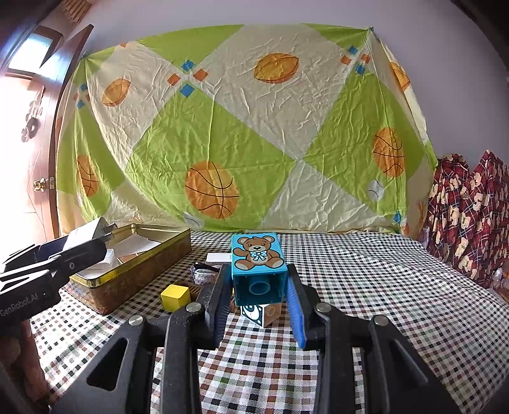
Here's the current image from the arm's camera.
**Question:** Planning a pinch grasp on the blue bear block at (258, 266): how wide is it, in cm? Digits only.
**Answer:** 3.1

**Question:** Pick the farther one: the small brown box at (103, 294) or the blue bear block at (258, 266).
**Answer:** small brown box

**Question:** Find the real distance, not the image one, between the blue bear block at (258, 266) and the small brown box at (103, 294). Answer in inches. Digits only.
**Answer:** 8.5

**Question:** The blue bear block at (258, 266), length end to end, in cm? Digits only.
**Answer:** 4.6

